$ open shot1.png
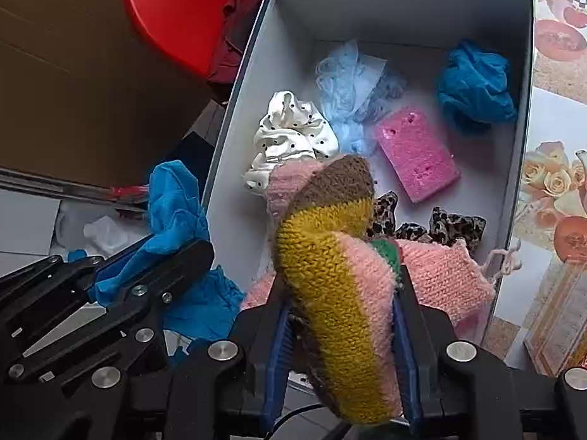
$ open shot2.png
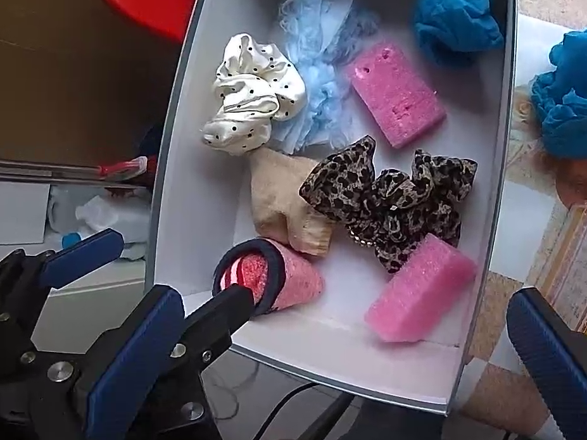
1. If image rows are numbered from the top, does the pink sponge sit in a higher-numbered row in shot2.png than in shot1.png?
Yes
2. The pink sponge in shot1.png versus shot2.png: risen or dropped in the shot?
Risen
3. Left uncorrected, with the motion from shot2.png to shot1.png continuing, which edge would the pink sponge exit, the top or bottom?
Top
